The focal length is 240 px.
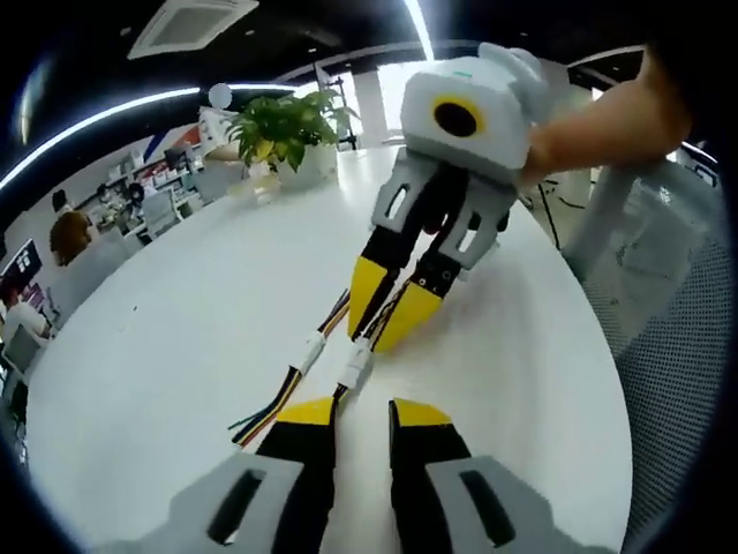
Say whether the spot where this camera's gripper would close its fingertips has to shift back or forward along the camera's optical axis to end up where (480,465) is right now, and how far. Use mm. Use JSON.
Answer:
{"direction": "back", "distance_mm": 73}

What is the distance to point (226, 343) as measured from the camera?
7.43 inches

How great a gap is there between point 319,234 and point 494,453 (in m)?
0.331

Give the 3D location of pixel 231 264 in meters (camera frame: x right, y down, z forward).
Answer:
(-0.199, -0.034, 0.321)

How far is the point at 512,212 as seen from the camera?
1.077ft

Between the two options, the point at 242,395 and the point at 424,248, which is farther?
the point at 424,248

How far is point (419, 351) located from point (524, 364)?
0.075 metres

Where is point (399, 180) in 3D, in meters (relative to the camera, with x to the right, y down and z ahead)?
(0.022, -0.070, 0.149)

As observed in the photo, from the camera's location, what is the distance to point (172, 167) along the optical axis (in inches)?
101.85

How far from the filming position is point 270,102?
1.726 ft

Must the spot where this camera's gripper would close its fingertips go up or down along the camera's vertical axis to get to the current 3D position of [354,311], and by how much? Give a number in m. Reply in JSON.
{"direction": "up", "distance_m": 0.036}

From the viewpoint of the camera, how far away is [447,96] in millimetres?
86

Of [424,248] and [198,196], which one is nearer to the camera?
[424,248]

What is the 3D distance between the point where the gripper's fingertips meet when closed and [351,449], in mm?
39

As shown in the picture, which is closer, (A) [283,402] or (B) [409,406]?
(B) [409,406]

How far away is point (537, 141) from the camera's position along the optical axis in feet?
0.443

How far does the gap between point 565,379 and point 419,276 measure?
0.124 m

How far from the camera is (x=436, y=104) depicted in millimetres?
94

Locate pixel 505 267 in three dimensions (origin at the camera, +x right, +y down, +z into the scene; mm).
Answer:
(142, -21, 219)

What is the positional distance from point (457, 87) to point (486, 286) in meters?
0.165

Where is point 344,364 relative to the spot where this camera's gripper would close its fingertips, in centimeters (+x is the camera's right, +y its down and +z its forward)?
(-1.2, 0.1, 3.5)

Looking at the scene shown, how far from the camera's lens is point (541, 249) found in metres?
0.235

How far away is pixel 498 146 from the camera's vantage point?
0.320 feet

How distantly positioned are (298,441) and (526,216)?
1.338 ft

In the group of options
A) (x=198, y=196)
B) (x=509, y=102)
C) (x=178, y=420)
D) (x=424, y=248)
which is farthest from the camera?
(x=198, y=196)

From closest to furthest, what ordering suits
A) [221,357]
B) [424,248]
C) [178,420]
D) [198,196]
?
[178,420] → [221,357] → [424,248] → [198,196]

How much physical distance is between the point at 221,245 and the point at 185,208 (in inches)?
110.30
